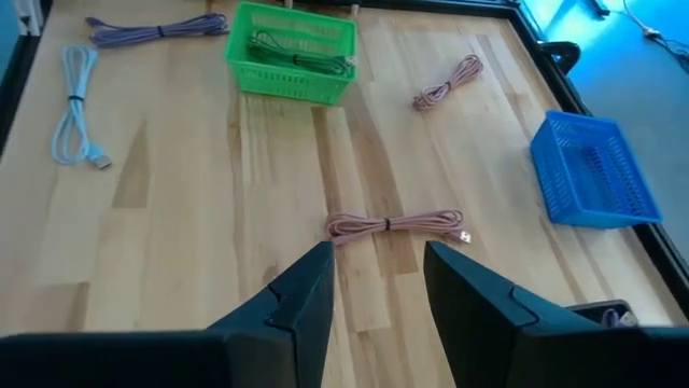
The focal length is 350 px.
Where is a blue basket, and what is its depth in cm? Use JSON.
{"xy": [596, 194], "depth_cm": 47.7}
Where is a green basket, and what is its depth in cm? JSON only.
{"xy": [309, 32], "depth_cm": 47.3}
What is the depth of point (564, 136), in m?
0.489
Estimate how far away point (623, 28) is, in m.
2.547
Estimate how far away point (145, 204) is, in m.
0.349
